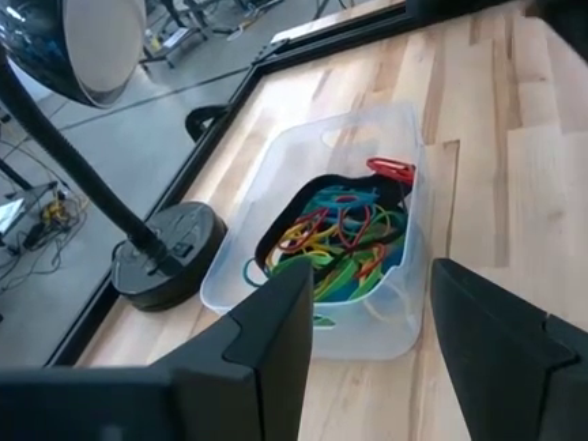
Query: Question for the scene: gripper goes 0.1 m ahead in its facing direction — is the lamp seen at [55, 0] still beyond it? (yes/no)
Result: Yes
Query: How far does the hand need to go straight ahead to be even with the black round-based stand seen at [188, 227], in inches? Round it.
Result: Looks like 13 in.
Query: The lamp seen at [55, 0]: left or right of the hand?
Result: Going by the photo, left.
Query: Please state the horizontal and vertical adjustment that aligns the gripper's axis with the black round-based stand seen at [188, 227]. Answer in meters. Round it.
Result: Shift 0.16 m left and 0.13 m down.
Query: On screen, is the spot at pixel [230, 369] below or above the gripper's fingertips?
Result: In the camera image, the spot at pixel [230, 369] is below the gripper's fingertips.
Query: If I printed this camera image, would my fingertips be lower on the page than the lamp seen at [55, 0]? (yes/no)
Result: Yes.
